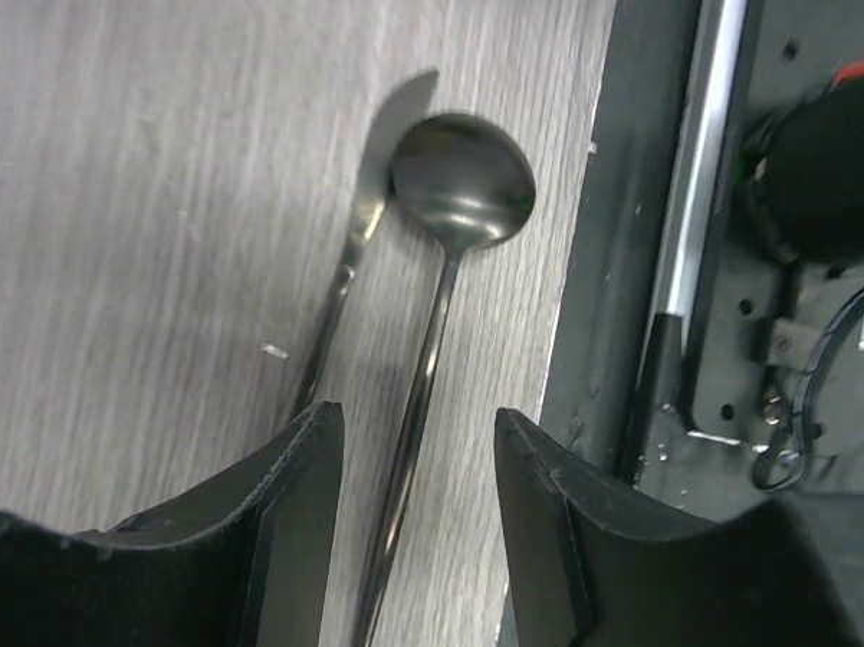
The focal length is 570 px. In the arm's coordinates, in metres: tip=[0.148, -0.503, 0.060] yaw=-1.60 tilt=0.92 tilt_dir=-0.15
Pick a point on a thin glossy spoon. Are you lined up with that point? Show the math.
Thin glossy spoon: pixel (462, 180)
Going straight down, the gripper lands at: (397, 405)
Error right in the image: about 0.021 m
Error up in the image: about 0.076 m
Image right, in the arm's axes = (cos(yaw), sin(yaw)) = (cos(-1.60), sin(-1.60)) = (-0.029, -1.000)
Image up, in the arm's axes = (-sin(yaw), cos(yaw)) = (1.000, -0.029)
Move = error right * image right + error up * image up = 0.021 * (-0.029, -1.000) + 0.076 * (1.000, -0.029) = (0.075, -0.023) m
New position = tip + move = (0.148, -0.503) + (0.075, -0.023) = (0.223, -0.526) m
Distance to move = sqrt(0.075^2 + (-0.023)^2) = 0.078 m
Lined up (within 0.02 m)? 0.078 >= 0.02, so no
